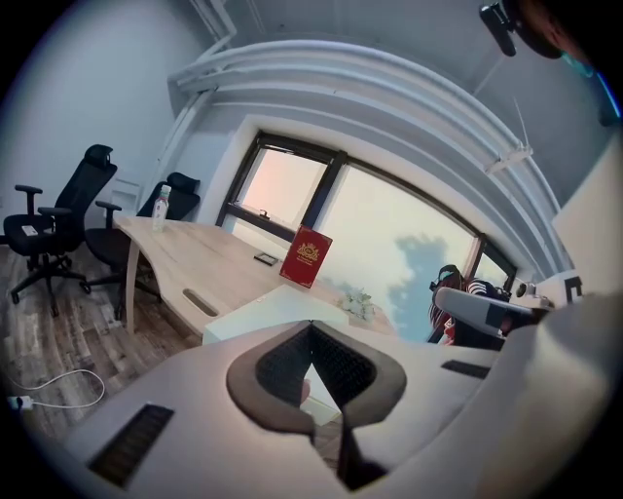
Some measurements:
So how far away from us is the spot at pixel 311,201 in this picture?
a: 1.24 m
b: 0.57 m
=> a: 1.24 m
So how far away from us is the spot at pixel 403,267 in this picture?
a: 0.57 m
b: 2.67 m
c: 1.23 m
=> c: 1.23 m
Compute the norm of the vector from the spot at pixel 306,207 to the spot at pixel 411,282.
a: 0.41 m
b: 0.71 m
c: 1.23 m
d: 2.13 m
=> c: 1.23 m
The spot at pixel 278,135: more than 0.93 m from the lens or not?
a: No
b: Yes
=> b: Yes
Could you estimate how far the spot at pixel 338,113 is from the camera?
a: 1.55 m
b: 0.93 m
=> b: 0.93 m
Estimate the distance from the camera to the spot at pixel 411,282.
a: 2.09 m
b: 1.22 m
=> b: 1.22 m
